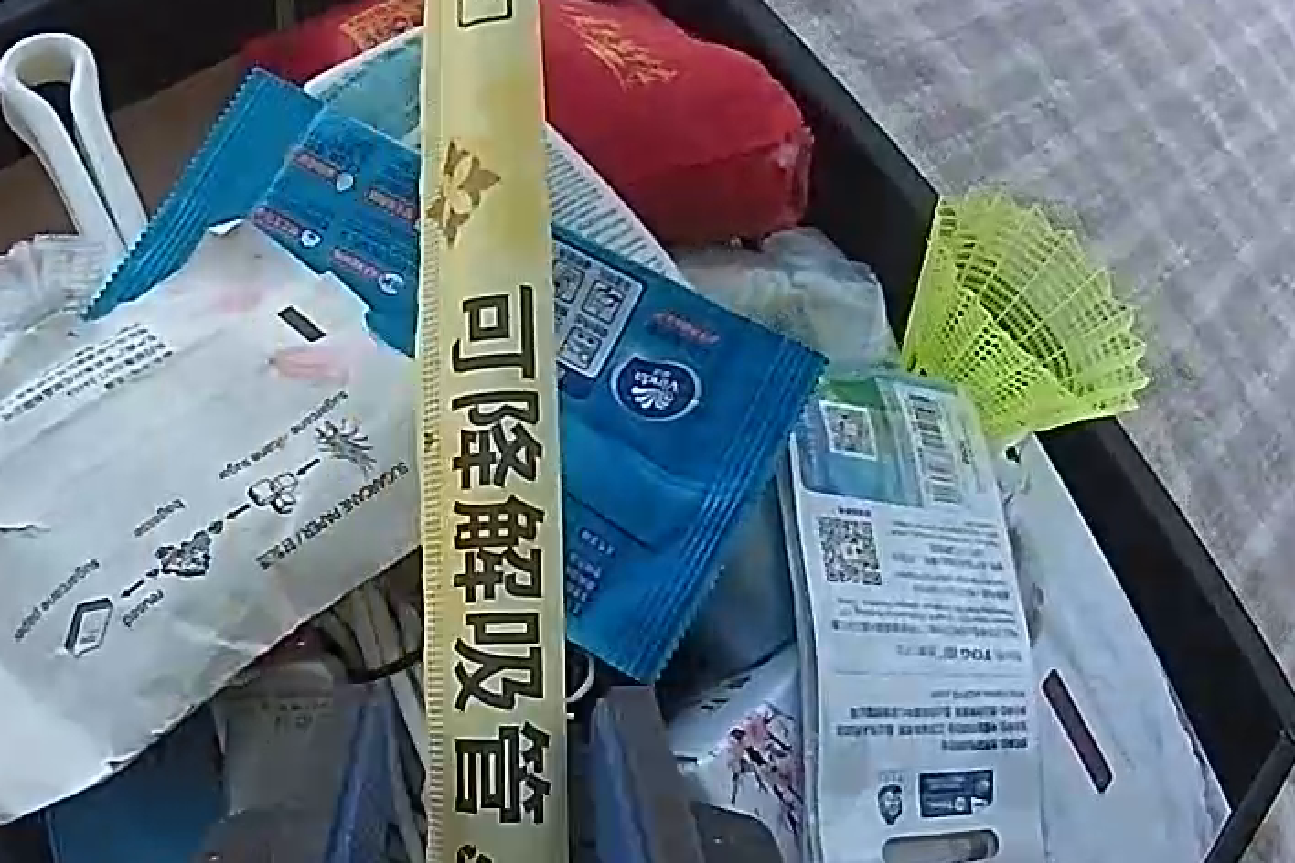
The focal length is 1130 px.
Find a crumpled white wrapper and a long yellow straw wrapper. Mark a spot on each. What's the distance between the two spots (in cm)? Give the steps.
Crumpled white wrapper: pixel (127, 522), depth: about 16.1 cm
Long yellow straw wrapper: pixel (492, 503), depth: about 11.6 cm
Offset in the image plane: about 5.5 cm
Depth offset = 16.1 - 11.6 = 4.5 cm
Total distance = sqrt(offset in the image plane^2 + depth offset^2) = sqrt(5.5^2 + 4.5^2) = 7.1 cm
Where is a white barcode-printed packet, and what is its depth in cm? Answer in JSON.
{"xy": [913, 613], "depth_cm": 19.6}
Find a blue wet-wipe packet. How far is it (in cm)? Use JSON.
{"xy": [657, 394], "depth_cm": 19.8}
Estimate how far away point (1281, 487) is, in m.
0.34
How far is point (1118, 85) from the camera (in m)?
0.40
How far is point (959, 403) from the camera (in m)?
0.23
